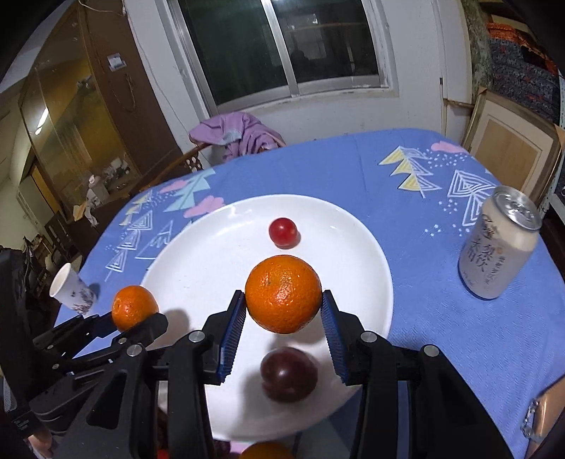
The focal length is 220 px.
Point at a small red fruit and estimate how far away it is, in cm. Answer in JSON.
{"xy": [283, 231], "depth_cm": 22.4}
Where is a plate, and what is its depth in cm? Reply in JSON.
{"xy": [198, 254], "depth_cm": 25.9}
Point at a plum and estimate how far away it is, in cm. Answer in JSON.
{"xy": [289, 374], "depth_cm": 11.3}
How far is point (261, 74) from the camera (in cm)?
102.0
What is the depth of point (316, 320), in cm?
17.4
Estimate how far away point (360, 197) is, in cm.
27.6
